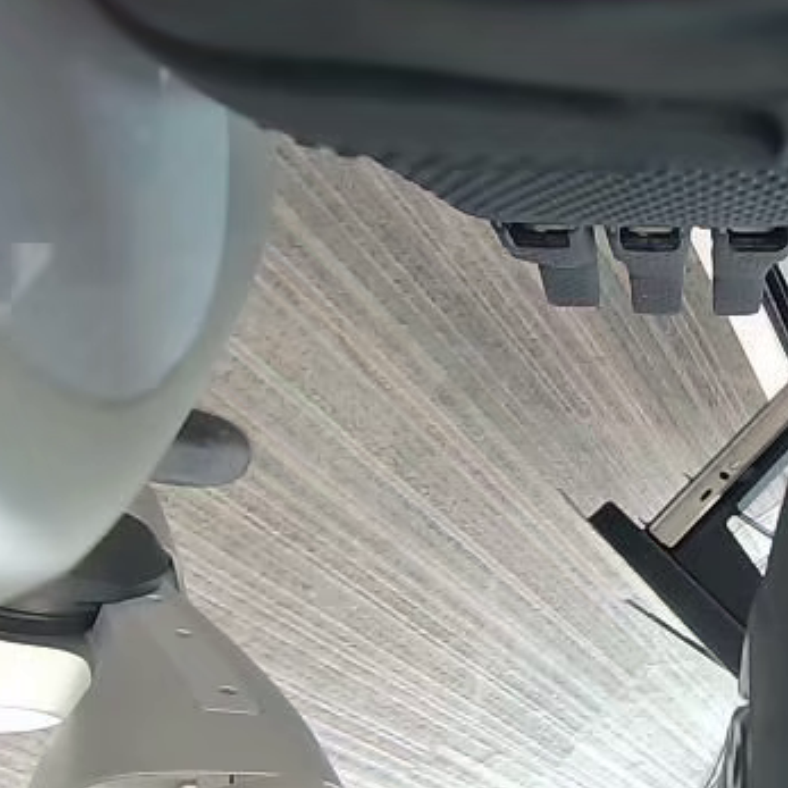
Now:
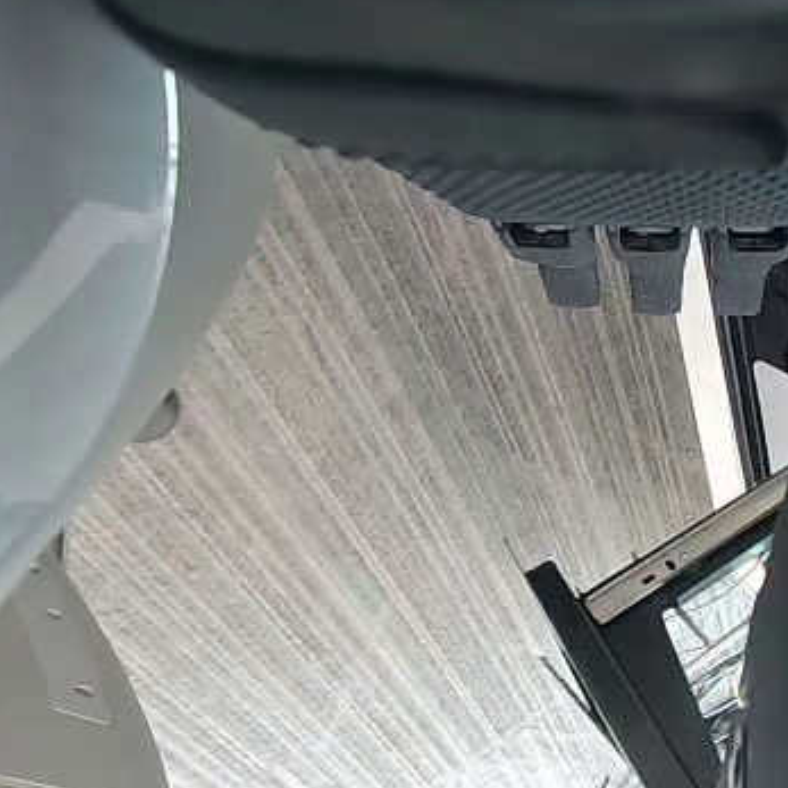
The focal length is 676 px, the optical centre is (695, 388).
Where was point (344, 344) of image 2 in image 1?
[378, 346]
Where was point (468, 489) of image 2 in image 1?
[536, 456]
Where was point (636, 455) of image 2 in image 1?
[687, 384]
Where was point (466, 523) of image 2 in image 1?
[543, 489]
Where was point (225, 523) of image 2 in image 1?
[325, 539]
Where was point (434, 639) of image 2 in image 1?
[546, 601]
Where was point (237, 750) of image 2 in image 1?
[399, 738]
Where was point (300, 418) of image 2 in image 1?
[361, 427]
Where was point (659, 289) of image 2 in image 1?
on the gripper
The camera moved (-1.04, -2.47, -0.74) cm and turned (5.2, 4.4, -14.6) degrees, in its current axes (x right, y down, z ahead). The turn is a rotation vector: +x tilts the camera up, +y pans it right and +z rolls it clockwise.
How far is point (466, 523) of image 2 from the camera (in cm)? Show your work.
Same point in image 1: (543, 489)
Lens distortion: small
Corrected for the turn = (543, 489) rotated by (-5.2, -4.4, 14.6) degrees = (456, 505)
Disparity in y = 505 - 523 = -18 px
Pixels from centre = 505 - 388 = 117 px
Depth = (focal length * move down - pixels from centre * move ahead) / disparity = (676 * (-2.47) - 117 * (-0.74)) / (-18) = (-1669.72 - (-86.58)) / (-18) = -1583.14 / (-18) = 88.0 cm
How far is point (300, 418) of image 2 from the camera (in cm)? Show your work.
Same point in image 1: (361, 427)
Lens distortion: small
Corrected for the turn = (361, 427) rotated by (-5.2, -4.4, 14.6) degrees = (286, 395)
Disparity in y = 395 - 418 = -23 px
Pixels from centre = 395 - 388 = 7 px
Depth = (focal length * move down - pixels from centre * move ahead) / disparity = (676 * (-2.47) - 7 * (-0.74)) / (-23) = (-1669.72 - (-5.18)) / (-23) = -1664.54 / (-23) = 72.4 cm
